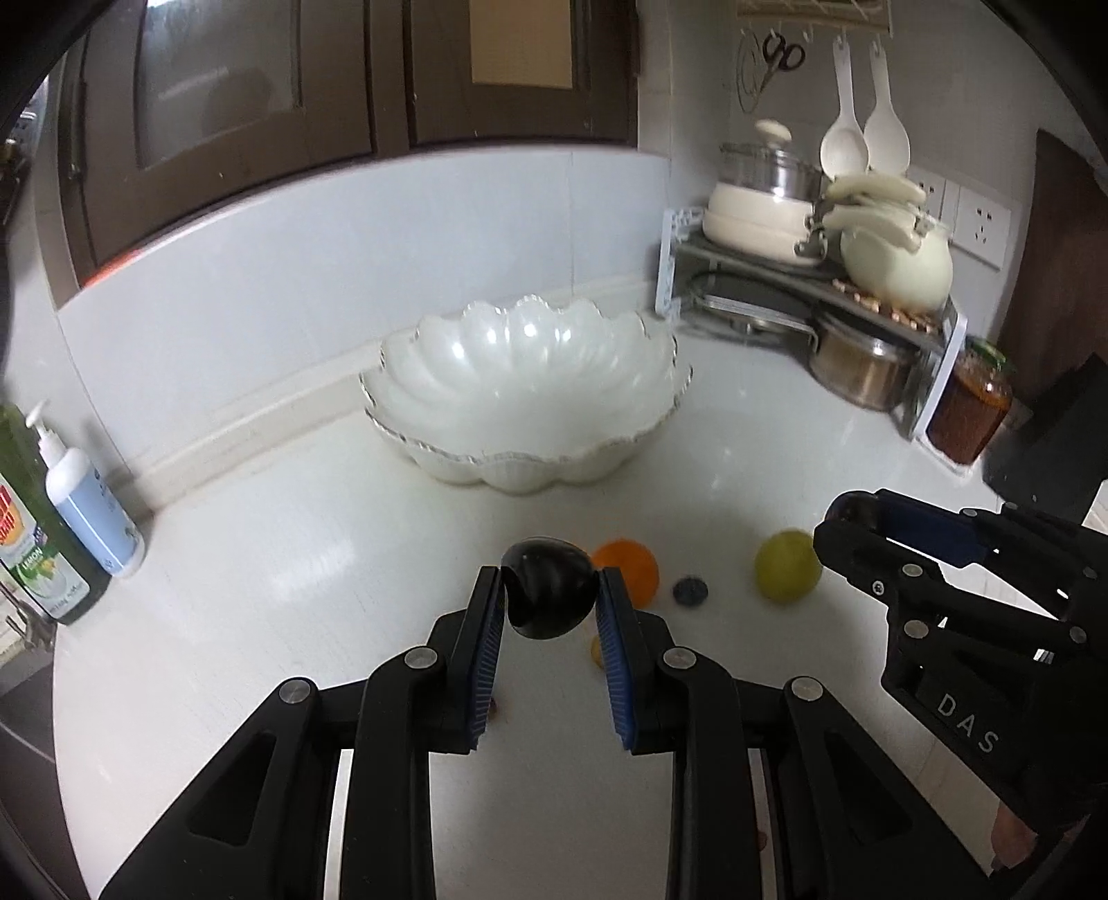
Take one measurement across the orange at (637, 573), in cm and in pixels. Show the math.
Actual span ≈ 4.1 cm
Endpoints: (608, 543), (655, 592)
Span in the image = √((655 - 608)² + (592 - 543)²) = 68 px
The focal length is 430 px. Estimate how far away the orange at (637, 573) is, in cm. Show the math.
Depth = focal length × actual span / span in the image = 430 × 4.1 / 68 = 25.9 cm
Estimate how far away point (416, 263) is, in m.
0.395
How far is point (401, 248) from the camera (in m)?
0.375
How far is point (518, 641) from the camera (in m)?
0.241
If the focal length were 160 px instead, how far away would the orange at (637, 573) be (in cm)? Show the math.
Depth = focal length × actual span / span in the image = 160 × 4.1 / 68 = 9.6 cm
